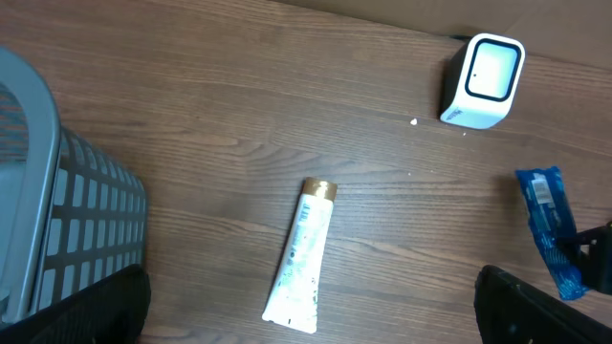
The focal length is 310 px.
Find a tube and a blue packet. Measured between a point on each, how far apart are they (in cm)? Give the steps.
Tube: at (290, 311), depth: about 43.3 cm
Blue packet: at (551, 219), depth: about 41.2 cm
Gap across the image: about 37.5 cm
Depth gap = 43.3 - 41.2 = 2.1 cm
Total distance = sqrt(gap across the image^2 + depth gap^2) = sqrt(37.5^2 + 2.1^2) = 37.6 cm
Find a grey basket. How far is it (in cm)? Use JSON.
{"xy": [73, 196], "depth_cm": 24.1}
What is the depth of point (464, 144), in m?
0.517
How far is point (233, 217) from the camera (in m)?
0.468
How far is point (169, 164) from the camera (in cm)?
47.3
